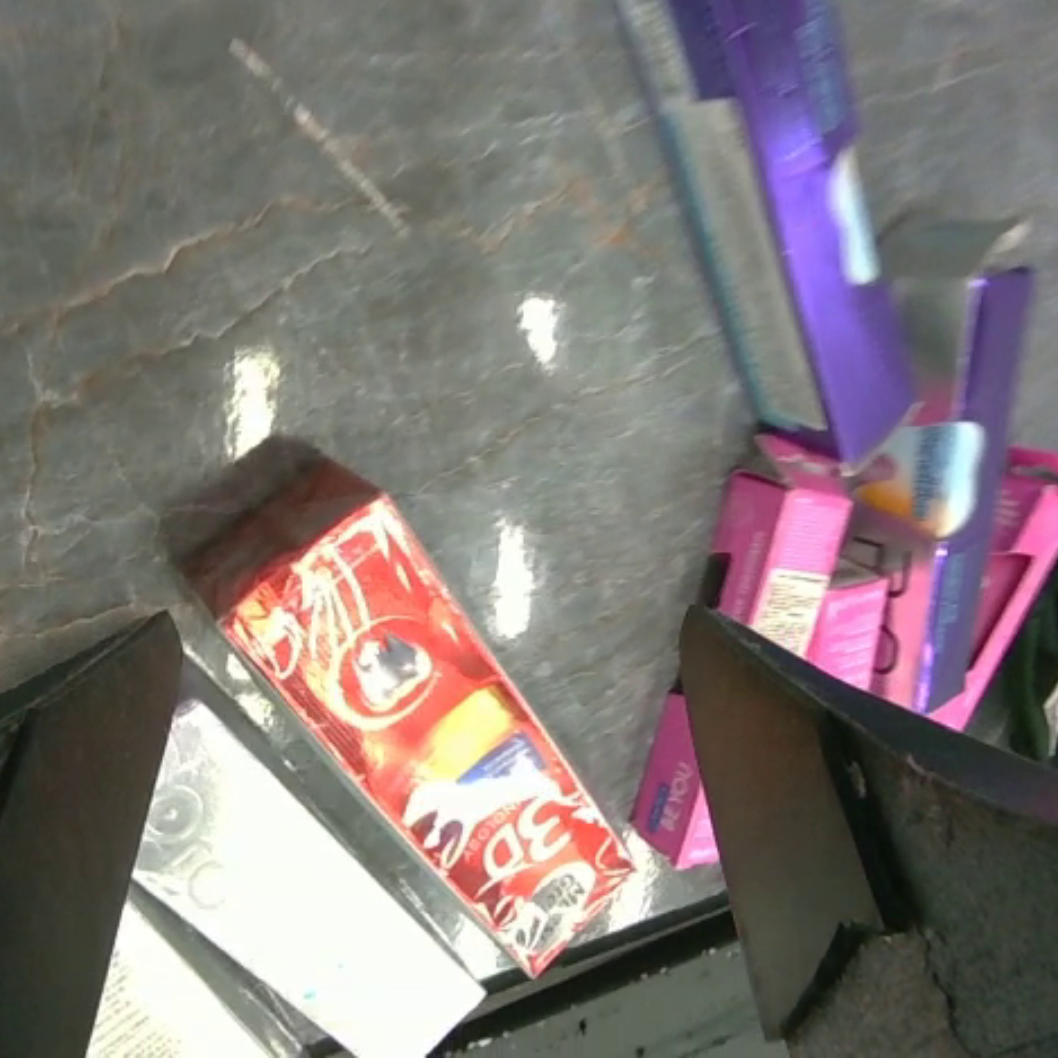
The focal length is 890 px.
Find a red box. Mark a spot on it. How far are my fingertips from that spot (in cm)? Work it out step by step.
Where the fingertips would meet: pixel (427, 630), depth ≈ 14.9 cm
Red box: pixel (420, 727), depth ≈ 26.3 cm
Ahead = object depth - fingertip depth = 26.3 - 14.9 = 11.4 cm
Right of the fingertips ≈ -0.3 cm
Down from the fingertips ≈ 4.3 cm
Distance = √(ahead² + right² + down²) = √(11.4² + (-0.3)² + 4.3²) = 12.2 cm
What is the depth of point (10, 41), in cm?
20.1
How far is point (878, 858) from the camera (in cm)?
8.2
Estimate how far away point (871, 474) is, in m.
0.371
